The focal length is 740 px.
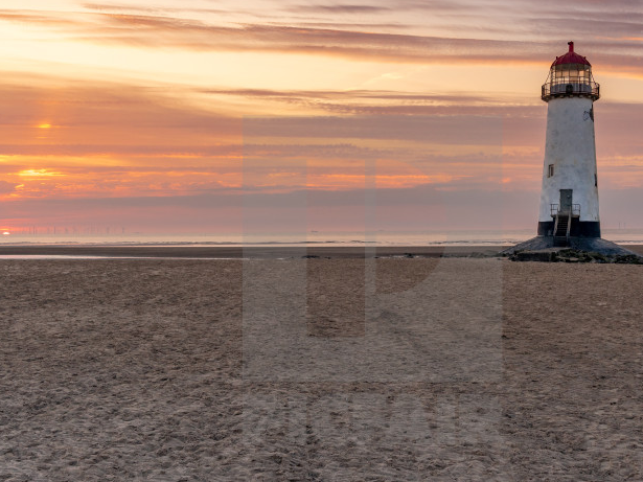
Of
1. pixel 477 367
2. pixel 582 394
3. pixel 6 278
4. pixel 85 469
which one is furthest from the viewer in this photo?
pixel 6 278

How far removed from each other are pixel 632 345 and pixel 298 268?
19.3m

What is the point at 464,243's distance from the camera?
75.0 metres

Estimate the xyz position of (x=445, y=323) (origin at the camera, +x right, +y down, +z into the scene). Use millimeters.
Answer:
(2658, 1757, 15640)

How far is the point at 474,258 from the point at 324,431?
99.6 feet

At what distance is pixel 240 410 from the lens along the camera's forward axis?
8.83m

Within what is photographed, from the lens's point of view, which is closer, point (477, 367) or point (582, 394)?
point (582, 394)

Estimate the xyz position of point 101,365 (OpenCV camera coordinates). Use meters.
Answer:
(-3.29, 1.88, 11.48)

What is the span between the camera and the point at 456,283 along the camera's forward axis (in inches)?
961

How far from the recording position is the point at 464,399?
9180 millimetres

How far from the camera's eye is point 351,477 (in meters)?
6.56

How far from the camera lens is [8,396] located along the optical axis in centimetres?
954

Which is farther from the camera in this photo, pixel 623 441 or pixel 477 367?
pixel 477 367

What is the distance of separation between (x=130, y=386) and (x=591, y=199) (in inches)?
1346

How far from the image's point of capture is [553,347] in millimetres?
12577

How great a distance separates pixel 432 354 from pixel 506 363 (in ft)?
4.52

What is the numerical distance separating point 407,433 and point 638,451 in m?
2.31

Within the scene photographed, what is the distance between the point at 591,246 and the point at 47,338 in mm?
31601

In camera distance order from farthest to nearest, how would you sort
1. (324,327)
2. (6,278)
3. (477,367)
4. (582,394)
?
(6,278) → (324,327) → (477,367) → (582,394)

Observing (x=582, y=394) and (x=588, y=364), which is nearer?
(x=582, y=394)

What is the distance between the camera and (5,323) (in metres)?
15.5

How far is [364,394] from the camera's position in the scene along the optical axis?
31.5 ft

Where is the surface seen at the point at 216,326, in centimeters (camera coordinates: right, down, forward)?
(-208, 172, 1512)
